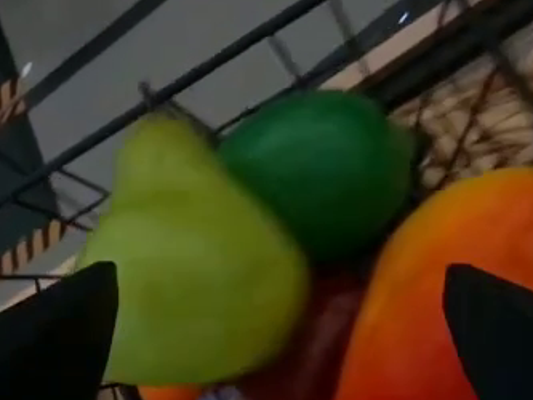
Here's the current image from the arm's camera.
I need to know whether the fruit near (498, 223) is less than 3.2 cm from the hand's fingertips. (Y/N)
N
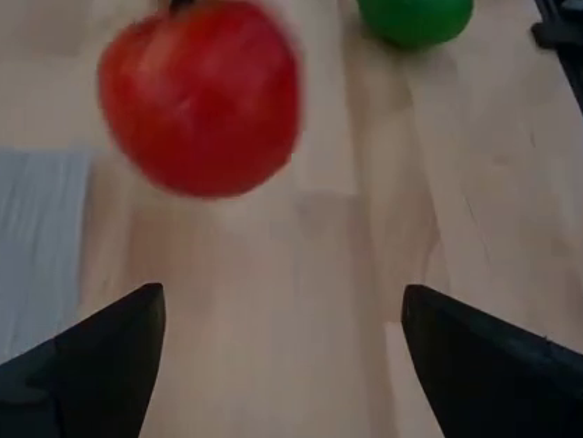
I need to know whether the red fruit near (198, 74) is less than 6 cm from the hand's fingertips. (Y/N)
N
